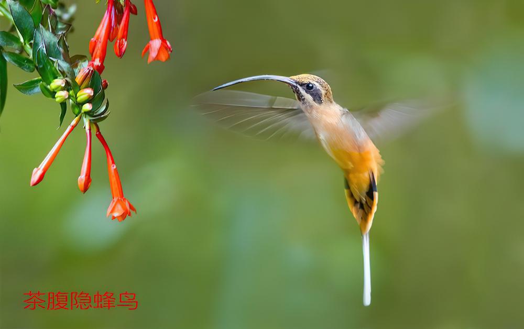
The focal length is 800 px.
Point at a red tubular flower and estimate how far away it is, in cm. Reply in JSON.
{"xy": [116, 185], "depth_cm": 40.0}
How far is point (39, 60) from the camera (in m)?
0.341
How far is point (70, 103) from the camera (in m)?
0.355
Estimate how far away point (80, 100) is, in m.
0.349
